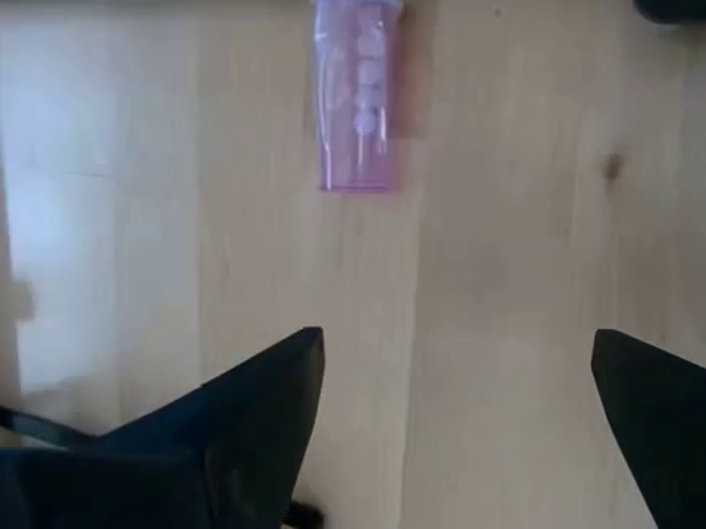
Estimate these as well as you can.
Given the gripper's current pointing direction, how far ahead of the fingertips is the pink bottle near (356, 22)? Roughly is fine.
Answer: 6 cm.
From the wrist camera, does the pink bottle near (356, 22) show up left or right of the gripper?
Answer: Left.
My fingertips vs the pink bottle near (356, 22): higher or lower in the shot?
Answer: Lower.
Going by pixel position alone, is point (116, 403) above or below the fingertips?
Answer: Below.
